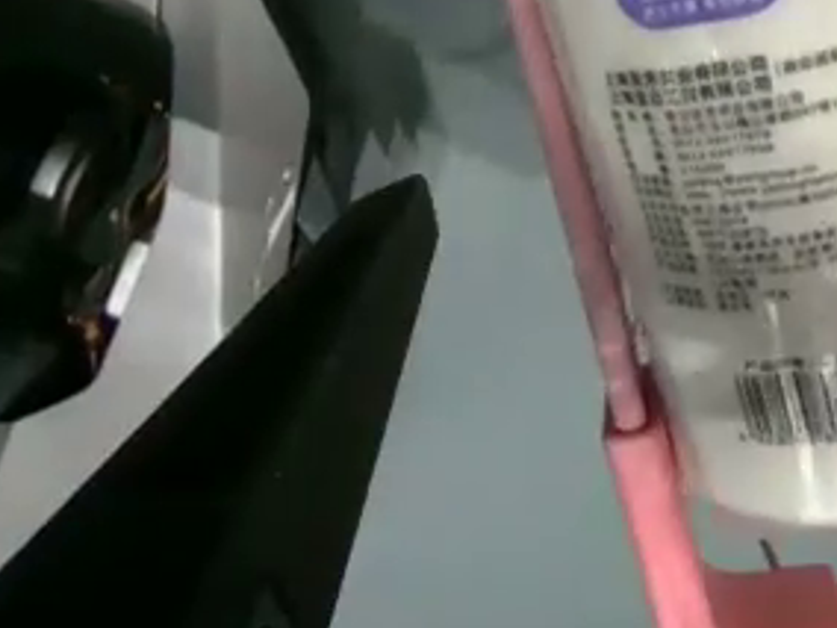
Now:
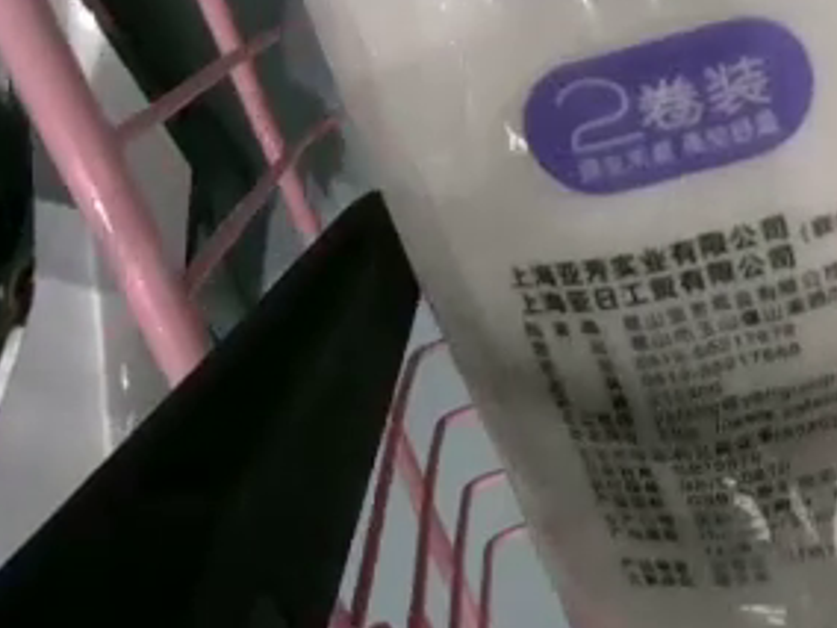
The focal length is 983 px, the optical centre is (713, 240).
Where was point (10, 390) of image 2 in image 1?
[133, 300]
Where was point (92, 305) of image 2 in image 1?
[214, 219]
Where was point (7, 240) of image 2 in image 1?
[123, 165]
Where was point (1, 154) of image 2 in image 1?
[141, 76]
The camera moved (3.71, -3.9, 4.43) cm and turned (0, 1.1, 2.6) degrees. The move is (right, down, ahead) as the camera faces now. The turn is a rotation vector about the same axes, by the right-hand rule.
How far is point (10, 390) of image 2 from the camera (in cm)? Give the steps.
Same point in image 1: (133, 300)
Lens distortion: small
With the camera's turn undone = (133, 300) rotated by (0, -1.1, -2.6) degrees = (111, 328)
Shift in x = 111 - 10 = 101 px
Pixels from centre = 111 - 713 = -602 px
Depth = (focal length · move right - pixels from centre · move ahead) / shift = (983 · 3.71 - (-602) · 4.43) / 101 = (3646.93 - (-2666.86)) / 101 = 6313.79 / 101 = 62.5 cm
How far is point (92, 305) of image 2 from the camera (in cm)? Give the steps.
Same point in image 1: (214, 219)
Lens distortion: small
With the camera's turn undone = (214, 219) rotated by (0, -1.1, -2.6) degrees = (190, 242)
Shift in x = 190 - 92 = 98 px
Pixels from centre = 190 - 713 = -523 px
Depth = (focal length · move right - pixels from centre · move ahead) / shift = (983 · 3.71 - (-523) · 4.43) / 98 = (3646.93 - (-2316.89)) / 98 = 5963.82 / 98 = 60.9 cm
